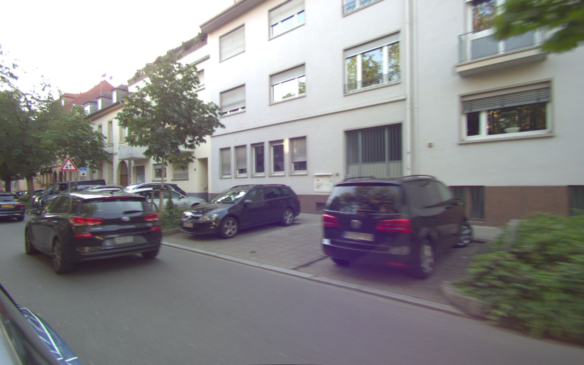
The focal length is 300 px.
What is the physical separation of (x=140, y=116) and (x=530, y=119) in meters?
15.9

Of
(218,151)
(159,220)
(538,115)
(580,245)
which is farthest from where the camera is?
(218,151)

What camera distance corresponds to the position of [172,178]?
21561 mm

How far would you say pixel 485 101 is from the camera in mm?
9153

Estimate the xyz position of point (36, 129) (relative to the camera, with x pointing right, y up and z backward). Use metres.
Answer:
(-19.77, 3.97, -23.87)

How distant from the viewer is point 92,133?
17.6m

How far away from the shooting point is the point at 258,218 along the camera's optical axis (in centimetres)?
956

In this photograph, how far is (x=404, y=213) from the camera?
4.53 meters

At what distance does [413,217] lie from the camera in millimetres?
4501

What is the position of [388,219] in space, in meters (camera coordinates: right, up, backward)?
(1.52, -0.56, -4.57)

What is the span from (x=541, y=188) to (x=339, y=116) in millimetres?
6940

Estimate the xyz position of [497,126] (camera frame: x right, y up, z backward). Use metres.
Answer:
(9.17, 2.35, -13.27)

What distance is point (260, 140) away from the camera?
1552cm

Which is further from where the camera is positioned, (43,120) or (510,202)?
(43,120)

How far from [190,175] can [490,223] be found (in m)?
16.6

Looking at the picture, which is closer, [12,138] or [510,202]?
[510,202]

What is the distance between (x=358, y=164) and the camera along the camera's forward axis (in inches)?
476

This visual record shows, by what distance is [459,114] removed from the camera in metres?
9.54

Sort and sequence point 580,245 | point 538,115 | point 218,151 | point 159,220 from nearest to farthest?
1. point 580,245
2. point 159,220
3. point 538,115
4. point 218,151

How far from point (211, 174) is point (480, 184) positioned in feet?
45.5

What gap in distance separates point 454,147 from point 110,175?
99.0ft

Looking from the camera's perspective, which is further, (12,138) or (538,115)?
(12,138)

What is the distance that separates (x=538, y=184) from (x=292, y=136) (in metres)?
9.10
